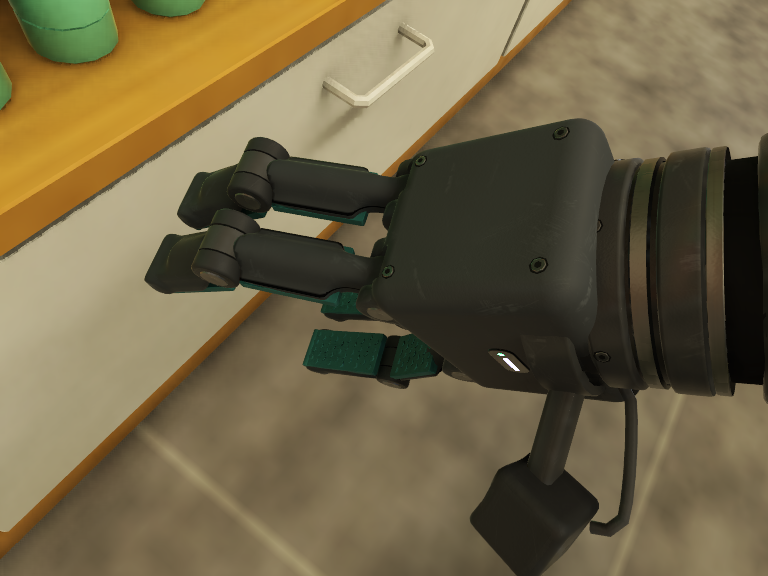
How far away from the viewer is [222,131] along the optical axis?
0.335 metres

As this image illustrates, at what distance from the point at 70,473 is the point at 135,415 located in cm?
7.3

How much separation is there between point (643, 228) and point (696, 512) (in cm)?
65.0

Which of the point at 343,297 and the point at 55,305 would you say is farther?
the point at 55,305

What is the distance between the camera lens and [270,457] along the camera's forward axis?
0.546 m

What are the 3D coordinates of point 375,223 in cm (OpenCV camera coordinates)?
(-1.2, -9.3, 72.6)

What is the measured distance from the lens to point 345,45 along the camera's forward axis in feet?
1.314

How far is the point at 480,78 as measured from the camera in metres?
0.824

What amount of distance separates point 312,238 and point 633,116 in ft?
3.263

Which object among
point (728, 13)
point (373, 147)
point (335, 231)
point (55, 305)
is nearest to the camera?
point (55, 305)

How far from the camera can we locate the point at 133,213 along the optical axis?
31.0cm

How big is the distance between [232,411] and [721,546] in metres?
0.589

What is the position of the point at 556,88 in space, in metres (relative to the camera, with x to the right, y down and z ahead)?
(0.329, -0.381, 0.961)

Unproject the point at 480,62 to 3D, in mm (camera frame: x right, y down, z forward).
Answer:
(146, -342, 765)

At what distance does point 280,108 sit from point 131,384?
0.892 feet

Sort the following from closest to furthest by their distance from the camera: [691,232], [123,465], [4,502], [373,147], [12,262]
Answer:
[691,232] → [12,262] → [4,502] → [123,465] → [373,147]

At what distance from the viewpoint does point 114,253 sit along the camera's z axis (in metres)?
0.317

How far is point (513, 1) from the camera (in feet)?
2.349

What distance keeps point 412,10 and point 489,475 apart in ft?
1.624

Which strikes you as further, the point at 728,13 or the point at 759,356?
the point at 728,13

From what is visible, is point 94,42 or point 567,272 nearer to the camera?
point 567,272

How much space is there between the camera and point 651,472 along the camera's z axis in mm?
620

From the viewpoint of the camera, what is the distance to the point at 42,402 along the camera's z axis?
34.9 cm
